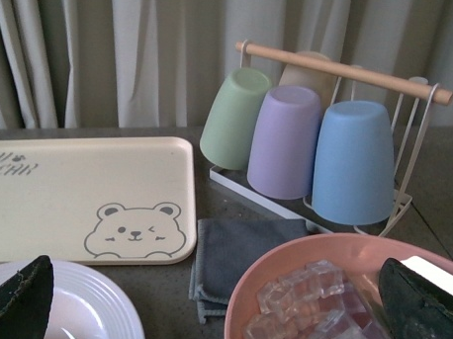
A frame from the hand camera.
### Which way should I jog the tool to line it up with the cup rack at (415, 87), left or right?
right

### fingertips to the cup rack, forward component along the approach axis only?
0.287 meters

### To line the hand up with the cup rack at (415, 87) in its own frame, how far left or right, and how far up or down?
0.209 meters to the right, 0.038 meters down

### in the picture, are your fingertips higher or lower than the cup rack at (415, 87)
lower

